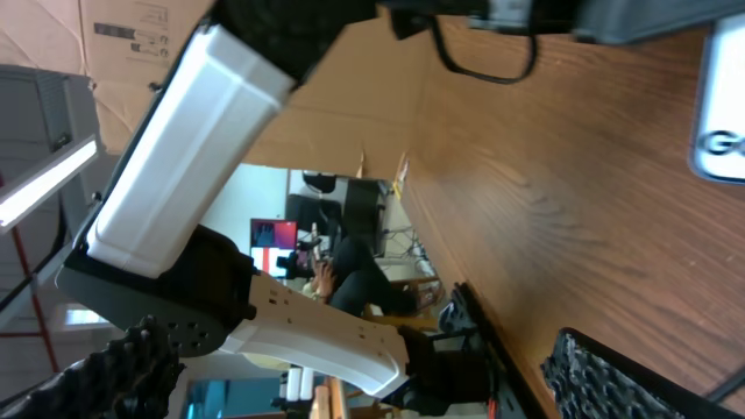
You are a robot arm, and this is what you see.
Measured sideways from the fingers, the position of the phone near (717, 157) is 0.122 metres right.
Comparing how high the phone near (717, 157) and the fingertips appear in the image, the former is higher.
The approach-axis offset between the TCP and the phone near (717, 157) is 0.056 metres.
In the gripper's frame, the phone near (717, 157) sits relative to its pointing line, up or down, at 0.033 metres up.
